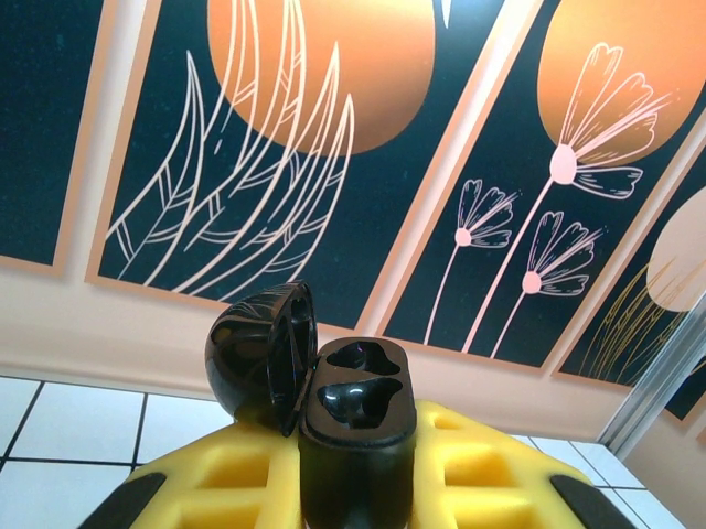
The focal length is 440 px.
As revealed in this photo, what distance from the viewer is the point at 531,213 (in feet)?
1.905

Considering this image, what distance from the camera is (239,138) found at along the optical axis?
1.446ft

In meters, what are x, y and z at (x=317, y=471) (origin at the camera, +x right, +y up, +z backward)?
(-0.005, -0.032, -0.068)

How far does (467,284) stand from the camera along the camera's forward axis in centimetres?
60.2

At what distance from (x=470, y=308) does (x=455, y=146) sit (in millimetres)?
235

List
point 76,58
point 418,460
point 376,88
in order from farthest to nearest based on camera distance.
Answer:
point 376,88
point 76,58
point 418,460

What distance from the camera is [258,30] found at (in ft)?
1.326

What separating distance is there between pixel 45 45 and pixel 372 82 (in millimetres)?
294

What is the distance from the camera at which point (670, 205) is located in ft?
2.124

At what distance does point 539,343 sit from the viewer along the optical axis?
694 mm

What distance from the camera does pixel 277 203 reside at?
48.0 centimetres

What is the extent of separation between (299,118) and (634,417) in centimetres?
82.6

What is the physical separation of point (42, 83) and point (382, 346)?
42.7 centimetres

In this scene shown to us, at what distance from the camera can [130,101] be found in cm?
40.0

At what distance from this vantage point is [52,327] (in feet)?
1.535

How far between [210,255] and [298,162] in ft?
0.463

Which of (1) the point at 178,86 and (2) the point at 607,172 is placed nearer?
(1) the point at 178,86

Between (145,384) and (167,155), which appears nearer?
(167,155)

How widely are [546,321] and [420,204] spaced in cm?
31.0

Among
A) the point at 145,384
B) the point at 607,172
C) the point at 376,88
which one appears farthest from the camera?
the point at 607,172

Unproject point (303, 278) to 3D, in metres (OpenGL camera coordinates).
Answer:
(-0.057, -0.014, -0.528)

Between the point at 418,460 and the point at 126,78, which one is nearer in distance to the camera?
the point at 418,460

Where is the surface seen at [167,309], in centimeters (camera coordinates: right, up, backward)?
(-20.9, -4.8, -49.6)
